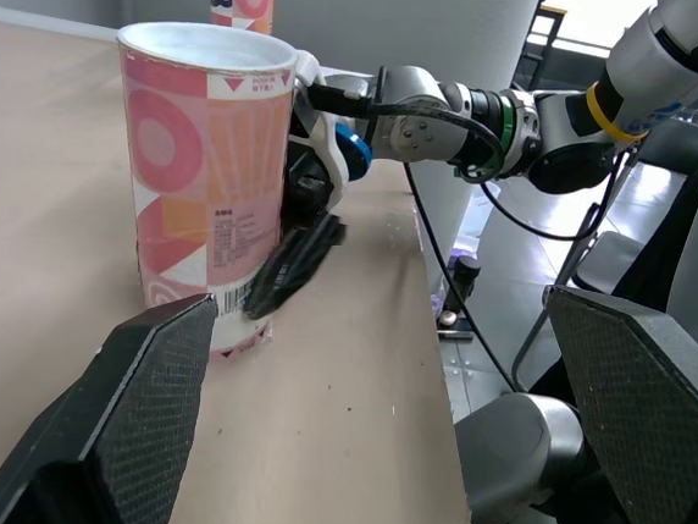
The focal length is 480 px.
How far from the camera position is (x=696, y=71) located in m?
0.301

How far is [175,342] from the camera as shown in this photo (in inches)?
3.16

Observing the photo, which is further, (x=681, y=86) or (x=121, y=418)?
(x=681, y=86)

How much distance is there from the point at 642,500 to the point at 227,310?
19.2cm

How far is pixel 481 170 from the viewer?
399 millimetres

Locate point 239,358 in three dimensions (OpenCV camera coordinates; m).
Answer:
(-0.056, 0.049, 0.245)

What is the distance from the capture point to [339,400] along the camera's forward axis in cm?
23.4

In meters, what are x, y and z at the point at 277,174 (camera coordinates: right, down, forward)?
(-0.032, -0.040, 0.217)

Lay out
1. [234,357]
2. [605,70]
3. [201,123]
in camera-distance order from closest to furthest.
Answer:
[201,123], [234,357], [605,70]

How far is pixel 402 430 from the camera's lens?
0.224m

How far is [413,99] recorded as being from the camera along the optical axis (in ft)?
1.113

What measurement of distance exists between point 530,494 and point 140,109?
1.327 ft

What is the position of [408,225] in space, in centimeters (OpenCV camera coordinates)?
(4.8, -3.0, 39.1)

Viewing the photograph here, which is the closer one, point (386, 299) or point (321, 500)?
point (321, 500)

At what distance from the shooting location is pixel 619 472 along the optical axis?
76 mm

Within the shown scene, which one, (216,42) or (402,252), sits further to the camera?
(402,252)

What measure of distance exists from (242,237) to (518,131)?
268 mm

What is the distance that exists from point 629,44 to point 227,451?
35.7 centimetres

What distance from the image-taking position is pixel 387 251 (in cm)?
35.5

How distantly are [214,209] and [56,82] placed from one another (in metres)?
0.458

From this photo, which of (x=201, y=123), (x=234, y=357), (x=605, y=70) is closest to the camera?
(x=201, y=123)

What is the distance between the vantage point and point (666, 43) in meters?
0.302

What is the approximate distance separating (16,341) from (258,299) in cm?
11.7
